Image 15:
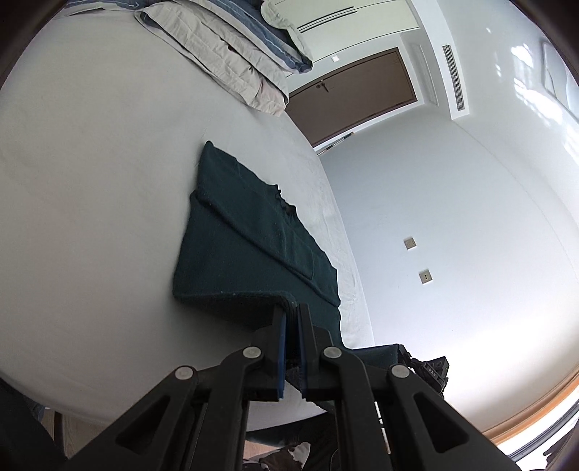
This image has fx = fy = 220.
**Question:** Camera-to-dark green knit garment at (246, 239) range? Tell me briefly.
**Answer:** The depth is 0.4 meters.

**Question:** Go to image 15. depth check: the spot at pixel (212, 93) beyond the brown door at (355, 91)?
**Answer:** no

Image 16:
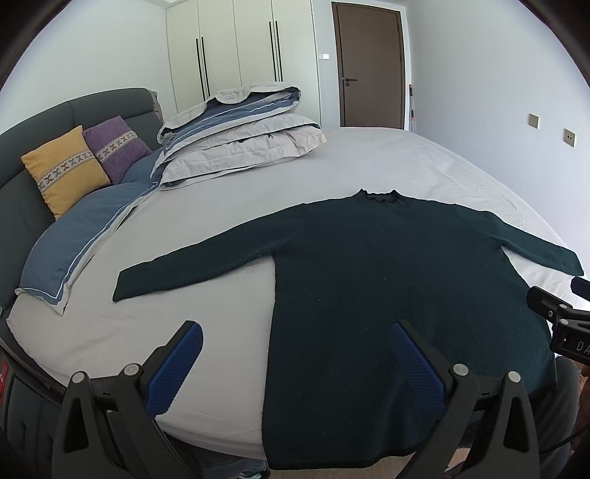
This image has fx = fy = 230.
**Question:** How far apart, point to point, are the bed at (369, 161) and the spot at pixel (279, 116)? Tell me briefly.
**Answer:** About 0.4 meters apart.

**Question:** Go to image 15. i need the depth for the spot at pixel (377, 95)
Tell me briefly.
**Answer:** Looks like 2.4 meters.

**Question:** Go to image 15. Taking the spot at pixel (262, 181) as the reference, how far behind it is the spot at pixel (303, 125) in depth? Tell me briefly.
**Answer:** by 2.3 meters

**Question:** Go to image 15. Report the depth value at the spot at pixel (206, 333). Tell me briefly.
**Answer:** Depth: 0.2 meters.

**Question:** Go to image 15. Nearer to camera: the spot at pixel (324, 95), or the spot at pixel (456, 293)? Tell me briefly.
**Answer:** The spot at pixel (456, 293).

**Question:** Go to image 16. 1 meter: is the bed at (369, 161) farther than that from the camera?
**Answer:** no

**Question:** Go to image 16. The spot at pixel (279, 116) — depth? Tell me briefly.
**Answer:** Depth: 0.8 meters.

